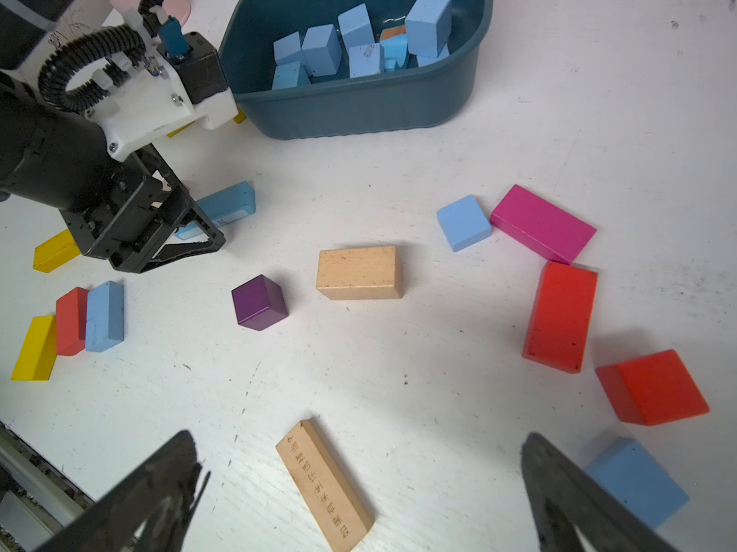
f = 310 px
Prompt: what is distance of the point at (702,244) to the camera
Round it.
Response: It's 20 centimetres away.

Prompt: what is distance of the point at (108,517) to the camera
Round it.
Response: It's 6 centimetres away.

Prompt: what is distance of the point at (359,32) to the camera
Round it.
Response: It's 31 centimetres away.

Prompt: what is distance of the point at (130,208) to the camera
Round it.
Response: It's 20 centimetres away.

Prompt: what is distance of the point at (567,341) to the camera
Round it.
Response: It's 19 centimetres away.

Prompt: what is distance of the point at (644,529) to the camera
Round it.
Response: It's 6 centimetres away.

